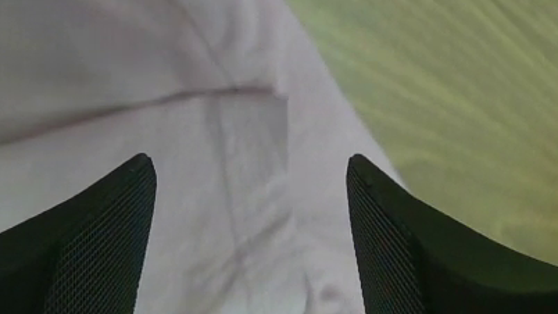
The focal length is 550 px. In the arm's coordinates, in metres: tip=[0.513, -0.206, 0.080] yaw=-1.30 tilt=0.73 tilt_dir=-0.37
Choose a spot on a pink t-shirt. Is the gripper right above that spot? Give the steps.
Pink t-shirt: at (49, 11)
Spot straight below the gripper: (185, 116)
Gap right in the image ≈ -0.041 m
Gap up in the image ≈ 0.040 m
Image right, in the arm's axes = (cos(yaw), sin(yaw)) = (cos(-1.30), sin(-1.30)) = (0.267, -0.964)
Image up, in the arm's axes = (-sin(yaw), cos(yaw)) = (0.964, 0.267)
Move = gap right * image right + gap up * image up = -0.041 * (0.267, -0.964) + 0.040 * (0.964, 0.267) = (0.028, 0.050) m
Goal = tip + move = (0.513, -0.206) + (0.028, 0.050) = (0.541, -0.156) m
Length of the move = sqrt(0.028^2 + 0.050^2) = 0.057 m
Lined up (within 0.02 m)? 0.057 >= 0.02, so no
